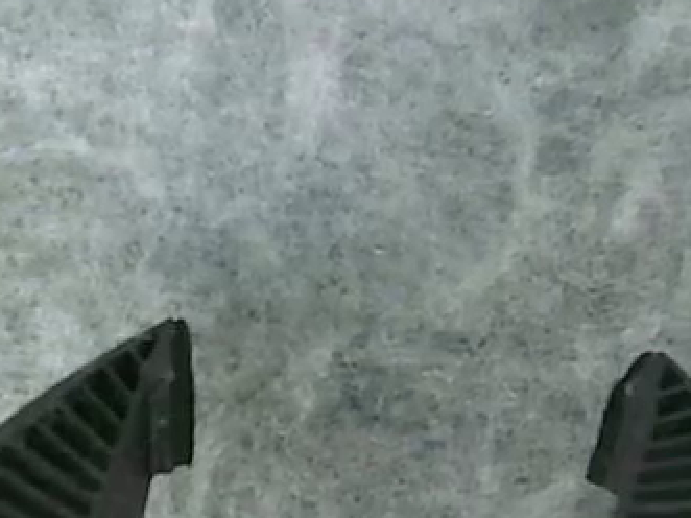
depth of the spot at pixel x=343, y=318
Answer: 0.147 meters.
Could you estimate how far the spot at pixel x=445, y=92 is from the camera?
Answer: 0.147 meters.
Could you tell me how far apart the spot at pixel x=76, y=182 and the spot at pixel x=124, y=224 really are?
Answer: 0.010 meters.
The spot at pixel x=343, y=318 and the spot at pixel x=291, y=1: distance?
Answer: 0.049 meters.
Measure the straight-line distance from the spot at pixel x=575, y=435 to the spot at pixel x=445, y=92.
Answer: 0.057 meters.
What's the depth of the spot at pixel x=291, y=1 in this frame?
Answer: 0.141 meters.
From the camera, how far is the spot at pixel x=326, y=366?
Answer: 0.147 meters.
